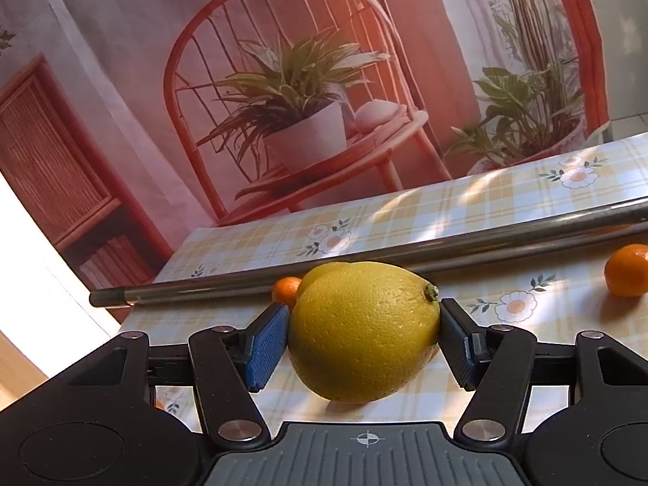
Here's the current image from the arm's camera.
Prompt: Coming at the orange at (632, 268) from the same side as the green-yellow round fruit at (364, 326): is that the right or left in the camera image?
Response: left

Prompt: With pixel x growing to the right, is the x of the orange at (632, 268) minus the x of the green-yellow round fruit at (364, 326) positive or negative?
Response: positive

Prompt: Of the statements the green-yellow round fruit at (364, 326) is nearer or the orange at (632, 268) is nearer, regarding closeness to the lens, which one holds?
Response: the green-yellow round fruit is nearer

